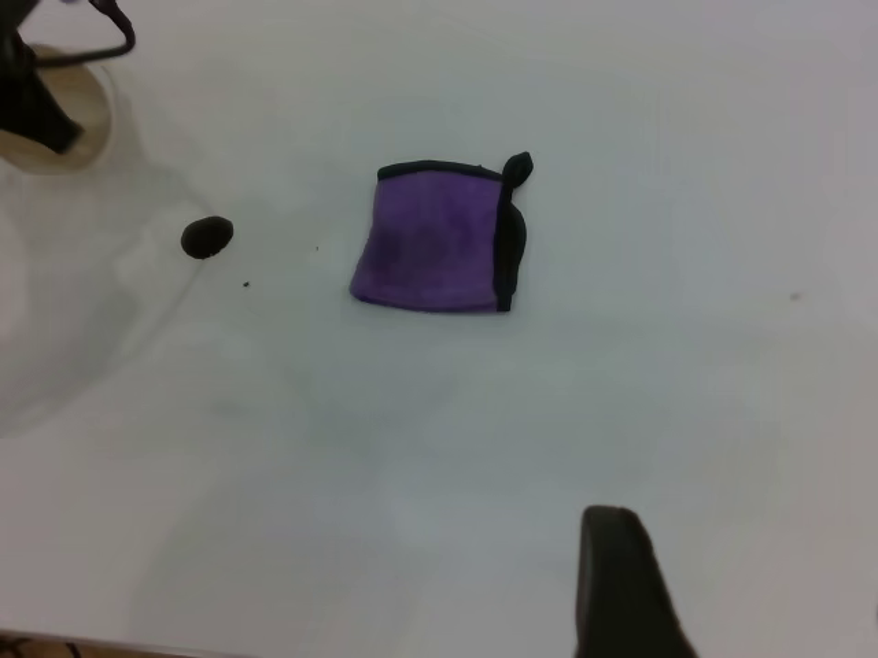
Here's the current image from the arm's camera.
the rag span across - 11.0 cm
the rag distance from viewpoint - 58.8 cm
